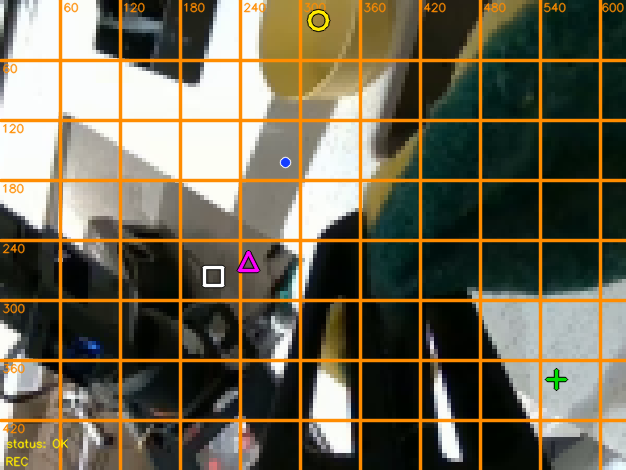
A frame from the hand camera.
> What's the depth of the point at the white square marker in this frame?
The depth is 225.0 cm.
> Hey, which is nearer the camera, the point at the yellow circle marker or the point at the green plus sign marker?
the point at the green plus sign marker
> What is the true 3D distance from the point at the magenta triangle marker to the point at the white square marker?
About 18.6 cm.
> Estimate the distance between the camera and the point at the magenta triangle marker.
Close to 212.2 cm.
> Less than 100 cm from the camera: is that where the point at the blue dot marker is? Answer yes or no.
Yes
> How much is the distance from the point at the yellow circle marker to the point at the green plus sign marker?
The distance is about 37.6 cm.
